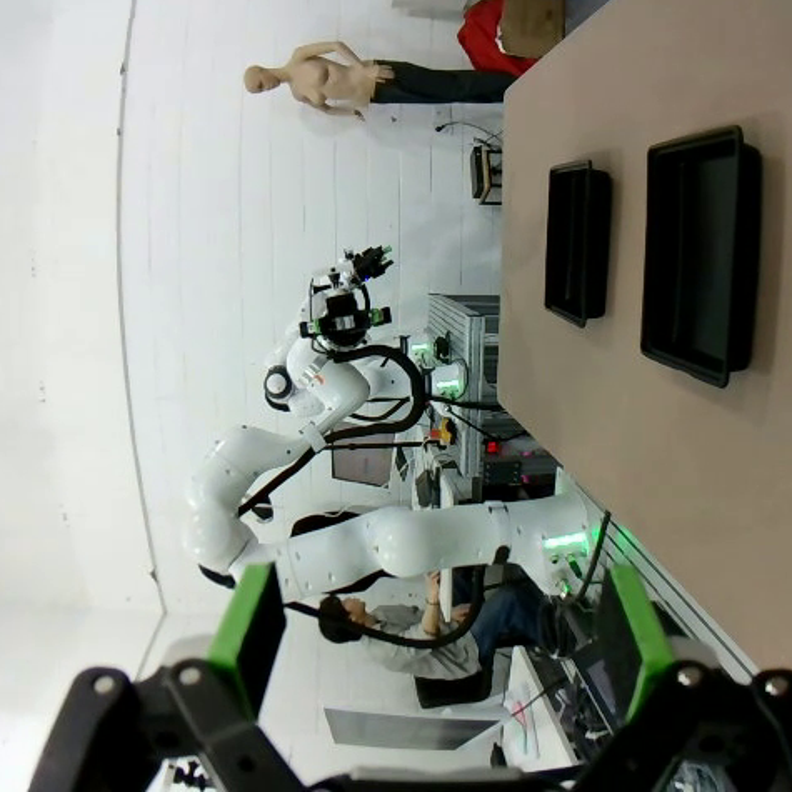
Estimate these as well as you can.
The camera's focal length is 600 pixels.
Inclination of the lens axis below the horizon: 6°
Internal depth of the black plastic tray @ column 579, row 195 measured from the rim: 2 cm
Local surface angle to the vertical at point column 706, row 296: 89°
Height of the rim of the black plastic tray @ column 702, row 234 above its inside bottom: 3 cm
